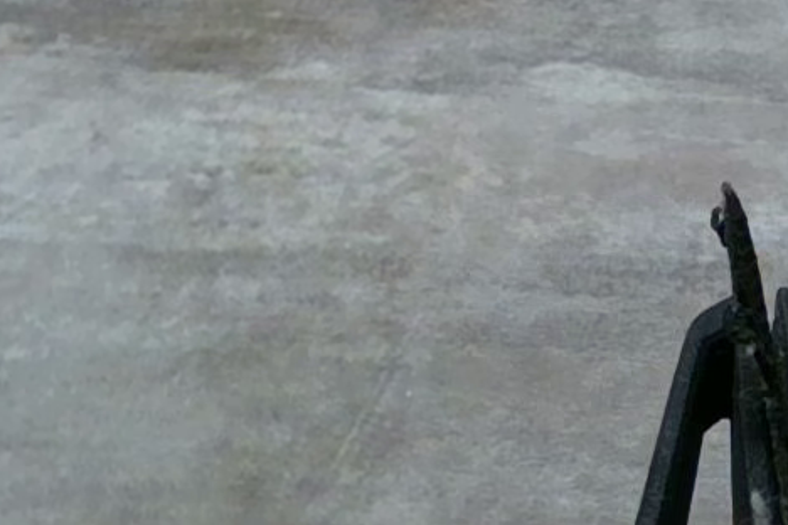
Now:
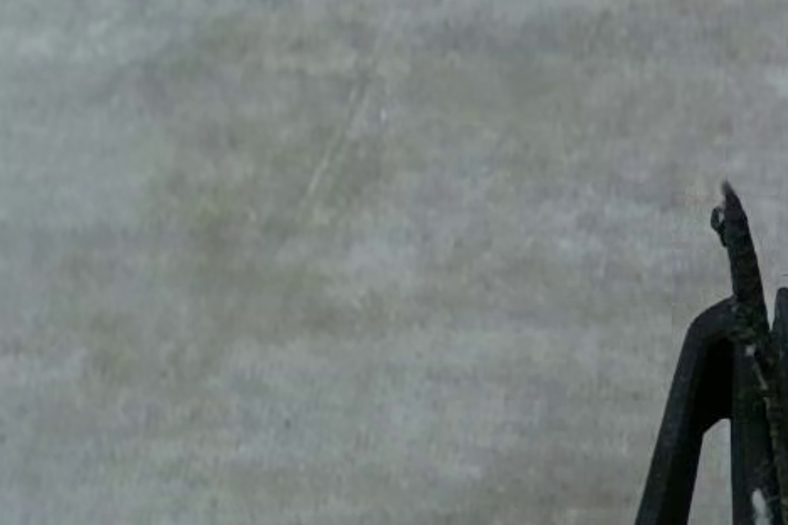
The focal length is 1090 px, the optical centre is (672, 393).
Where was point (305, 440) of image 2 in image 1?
out of view
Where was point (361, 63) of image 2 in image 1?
[391, 352]
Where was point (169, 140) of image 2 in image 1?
[220, 412]
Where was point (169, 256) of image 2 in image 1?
[210, 508]
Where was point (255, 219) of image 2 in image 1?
[289, 477]
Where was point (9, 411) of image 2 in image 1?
out of view
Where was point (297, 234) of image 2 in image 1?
[326, 490]
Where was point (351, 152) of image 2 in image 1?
[378, 423]
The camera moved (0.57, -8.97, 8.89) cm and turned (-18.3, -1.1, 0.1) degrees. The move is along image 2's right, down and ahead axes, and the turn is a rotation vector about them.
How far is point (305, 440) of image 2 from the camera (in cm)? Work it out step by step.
Same point in image 1: out of view, so can't triangulate
Depth by eye ≈ 73.7 cm
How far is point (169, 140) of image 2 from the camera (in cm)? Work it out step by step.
Same point in image 1: (220, 412)
Lens distortion: small
With the camera's turn undone = (220, 412) rotated by (18.3, 1.1, -0.1) degrees = (224, 56)
Disparity in y = 56 − 140 = -84 px
Pixels from centre = 56 − 393 = -337 px
Depth = (focal length × move down − pixels from centre × move ahead) / disparity = (1090 × (-8.97) − (-337) × 8.89) / (-84) = (-9777.3 − (-2995.93)) / (-84) = -6781.37 / (-84) = 80.7 cm
